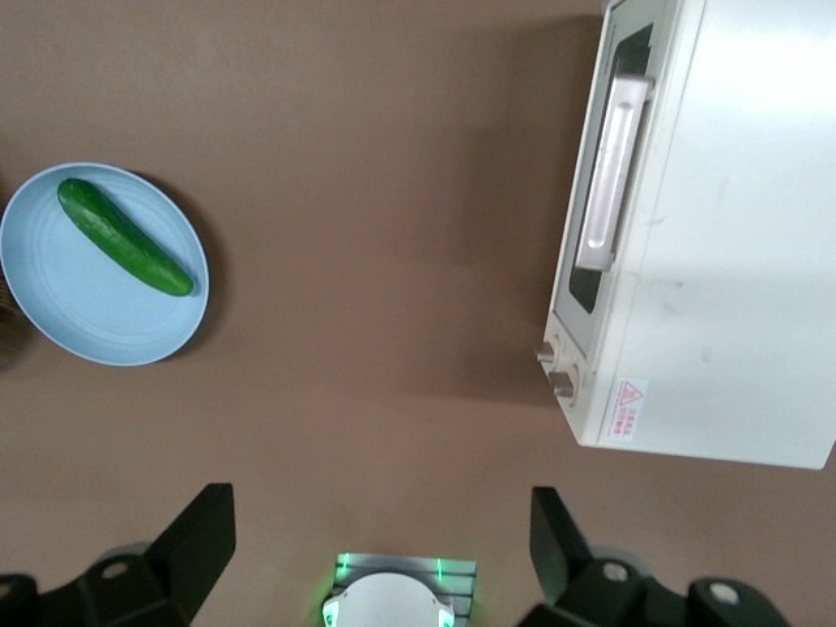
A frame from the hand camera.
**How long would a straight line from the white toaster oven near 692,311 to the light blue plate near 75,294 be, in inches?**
They're about 25 inches apart.

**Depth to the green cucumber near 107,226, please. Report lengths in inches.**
That's 20 inches.

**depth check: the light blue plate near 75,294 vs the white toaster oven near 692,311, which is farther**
The light blue plate lies farther out.

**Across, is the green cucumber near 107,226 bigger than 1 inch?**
Yes

